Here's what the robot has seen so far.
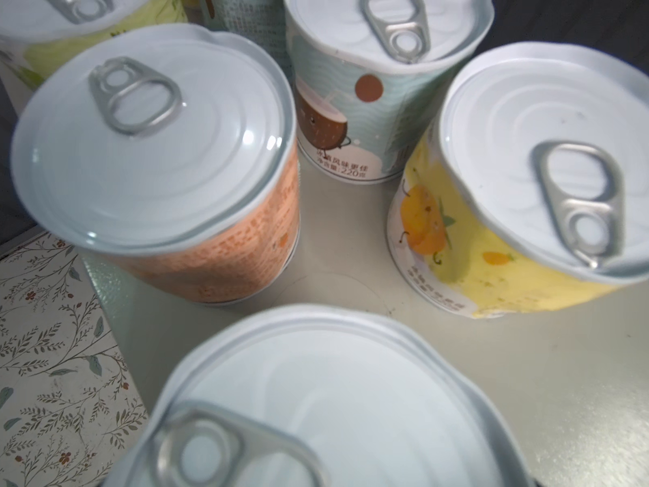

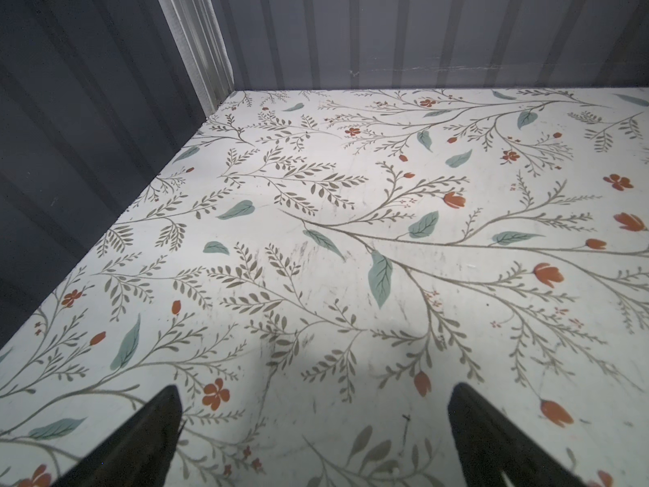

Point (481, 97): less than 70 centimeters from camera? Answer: Yes
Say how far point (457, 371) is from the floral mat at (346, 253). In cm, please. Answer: 9.1 centimeters
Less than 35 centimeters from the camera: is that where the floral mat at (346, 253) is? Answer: Yes
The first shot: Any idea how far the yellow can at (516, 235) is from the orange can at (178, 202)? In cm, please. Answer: 8.7 centimeters
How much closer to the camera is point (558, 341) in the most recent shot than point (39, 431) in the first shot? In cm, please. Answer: 23.8 centimeters
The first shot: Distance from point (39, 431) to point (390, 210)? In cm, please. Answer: 58.0 centimeters
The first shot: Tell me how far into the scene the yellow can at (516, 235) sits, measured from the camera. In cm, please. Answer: 7.2 centimeters
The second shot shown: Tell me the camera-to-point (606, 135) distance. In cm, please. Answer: 24.2 centimeters
